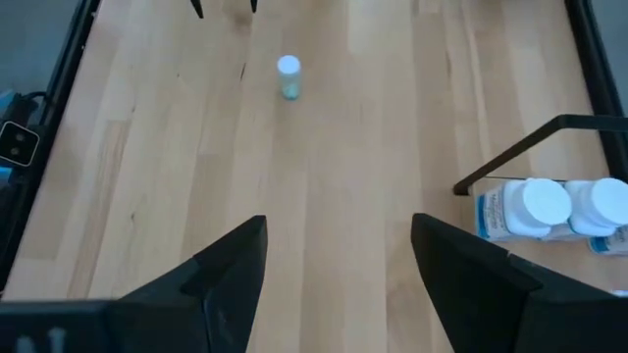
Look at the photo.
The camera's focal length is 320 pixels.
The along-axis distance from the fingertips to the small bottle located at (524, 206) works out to 5.4 inches.
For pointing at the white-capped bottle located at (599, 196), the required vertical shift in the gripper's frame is down.
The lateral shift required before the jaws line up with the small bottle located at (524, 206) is 6.4 inches to the right.
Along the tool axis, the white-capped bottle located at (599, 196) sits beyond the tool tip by 5.5 inches.
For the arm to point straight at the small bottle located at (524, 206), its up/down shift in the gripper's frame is 2.4 inches down.
